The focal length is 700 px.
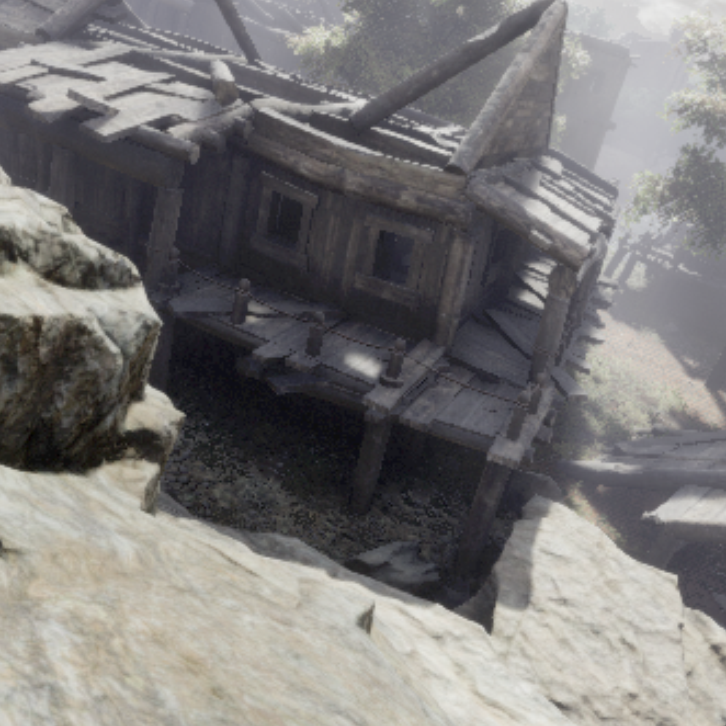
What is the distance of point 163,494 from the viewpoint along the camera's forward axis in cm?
1067

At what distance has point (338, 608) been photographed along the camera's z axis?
3.81m

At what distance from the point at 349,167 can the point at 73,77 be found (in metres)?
5.28

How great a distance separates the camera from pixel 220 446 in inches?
531

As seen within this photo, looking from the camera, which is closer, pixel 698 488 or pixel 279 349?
pixel 279 349

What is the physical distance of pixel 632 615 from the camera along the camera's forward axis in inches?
372

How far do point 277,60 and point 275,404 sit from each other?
30.2 m

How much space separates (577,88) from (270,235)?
79.9ft

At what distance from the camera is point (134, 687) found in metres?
2.17

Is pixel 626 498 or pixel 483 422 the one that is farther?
pixel 626 498

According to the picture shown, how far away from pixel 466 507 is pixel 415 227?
18.4 ft

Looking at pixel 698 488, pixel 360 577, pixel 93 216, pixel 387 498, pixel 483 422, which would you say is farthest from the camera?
pixel 93 216

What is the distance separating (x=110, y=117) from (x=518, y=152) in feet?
29.9

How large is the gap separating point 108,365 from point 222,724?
3.12 meters

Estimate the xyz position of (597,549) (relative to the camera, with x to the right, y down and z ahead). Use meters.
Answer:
(3.67, 2.96, 10.68)

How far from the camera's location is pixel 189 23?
3640cm

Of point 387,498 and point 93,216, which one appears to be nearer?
point 387,498

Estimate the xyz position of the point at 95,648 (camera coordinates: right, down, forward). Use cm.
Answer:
(-94, 100, 234)

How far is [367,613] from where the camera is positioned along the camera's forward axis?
4.09 m

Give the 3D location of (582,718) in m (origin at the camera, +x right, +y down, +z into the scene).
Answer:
(2.58, 4.19, 7.73)

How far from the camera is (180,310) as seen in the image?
12662mm

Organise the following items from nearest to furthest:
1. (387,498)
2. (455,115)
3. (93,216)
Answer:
(387,498) < (93,216) < (455,115)

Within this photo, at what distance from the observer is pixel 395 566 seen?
10803 mm
